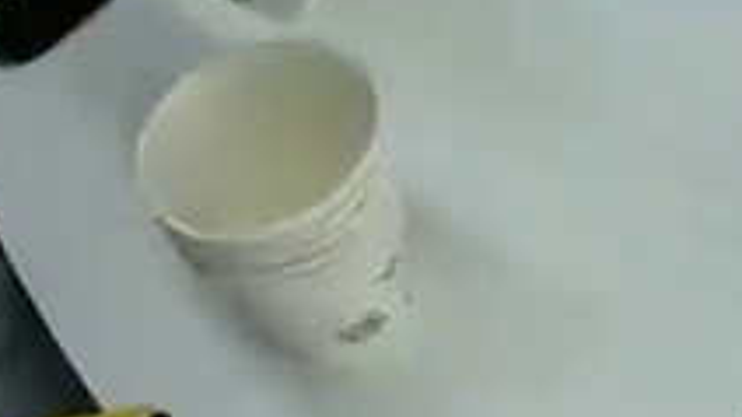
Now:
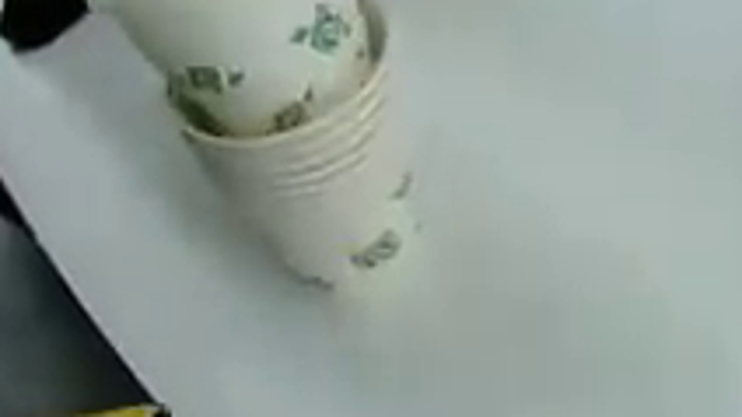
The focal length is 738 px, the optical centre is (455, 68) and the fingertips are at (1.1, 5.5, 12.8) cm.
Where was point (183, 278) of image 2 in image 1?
[161, 324]
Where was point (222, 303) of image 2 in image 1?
[203, 352]
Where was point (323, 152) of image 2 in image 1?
[308, 227]
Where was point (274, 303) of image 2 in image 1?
[257, 361]
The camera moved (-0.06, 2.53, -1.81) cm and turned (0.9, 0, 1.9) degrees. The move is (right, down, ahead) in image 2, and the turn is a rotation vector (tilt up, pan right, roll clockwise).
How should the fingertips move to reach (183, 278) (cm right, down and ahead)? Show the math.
In image 1: (161, 324)
Lens distortion: too large to triangulate
Depth: about 29.5 cm
Right of the camera: about -11.8 cm
Down from the camera: about 9.1 cm
From the fingertips = (right, down, depth) - fingertips = (-11.8, 9.1, 29.5) - (1.1, 5.5, 12.8) = (-12.9, 3.6, 16.7) cm
Would the fingertips close on that exact spot? no
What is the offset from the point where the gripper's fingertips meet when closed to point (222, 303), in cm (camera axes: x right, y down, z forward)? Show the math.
In image 1: (203, 352)
Lens distortion: too large to triangulate
Depth: about 28.4 cm
Right of the camera: about -9.7 cm
Down from the camera: about 9.7 cm
From the fingertips = (right, down, depth) - fingertips = (-9.7, 9.7, 28.4) - (1.1, 5.5, 12.8) = (-10.8, 4.2, 15.6) cm
Would the fingertips close on that exact spot? no
